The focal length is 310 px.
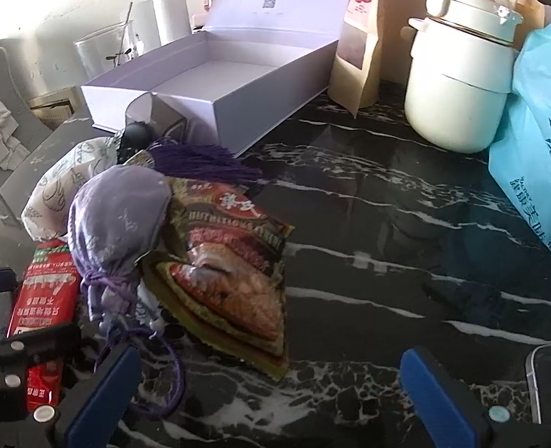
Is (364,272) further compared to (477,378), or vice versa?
(364,272)

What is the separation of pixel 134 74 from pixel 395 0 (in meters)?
0.337

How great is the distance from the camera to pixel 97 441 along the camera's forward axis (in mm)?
61

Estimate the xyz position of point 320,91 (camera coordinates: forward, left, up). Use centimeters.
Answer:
(33.5, -5.2, 15.3)

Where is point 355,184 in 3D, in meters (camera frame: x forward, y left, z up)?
(0.229, -0.060, 0.030)

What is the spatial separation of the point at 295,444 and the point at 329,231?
0.128 m

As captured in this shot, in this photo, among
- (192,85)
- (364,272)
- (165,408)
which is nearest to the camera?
(165,408)

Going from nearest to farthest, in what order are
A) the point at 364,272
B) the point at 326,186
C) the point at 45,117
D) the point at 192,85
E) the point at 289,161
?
the point at 364,272 < the point at 326,186 < the point at 289,161 < the point at 192,85 < the point at 45,117

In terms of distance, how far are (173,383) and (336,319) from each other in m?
0.090

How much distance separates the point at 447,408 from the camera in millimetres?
66

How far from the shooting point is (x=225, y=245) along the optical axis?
131mm

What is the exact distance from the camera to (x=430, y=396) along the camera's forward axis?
78 mm

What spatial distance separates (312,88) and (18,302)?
0.334 metres

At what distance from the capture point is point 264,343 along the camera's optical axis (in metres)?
0.132

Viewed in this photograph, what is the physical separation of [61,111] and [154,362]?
106.4cm

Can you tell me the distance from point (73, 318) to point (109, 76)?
0.303 metres

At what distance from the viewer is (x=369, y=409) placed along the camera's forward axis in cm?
12.3

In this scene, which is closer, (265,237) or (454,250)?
(265,237)

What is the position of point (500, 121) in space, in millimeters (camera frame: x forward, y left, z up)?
(229, -213, 104)

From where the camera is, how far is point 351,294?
16.6 centimetres

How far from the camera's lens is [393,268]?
0.177m

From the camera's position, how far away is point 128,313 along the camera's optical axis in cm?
12.9

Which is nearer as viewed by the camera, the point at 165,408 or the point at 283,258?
the point at 165,408
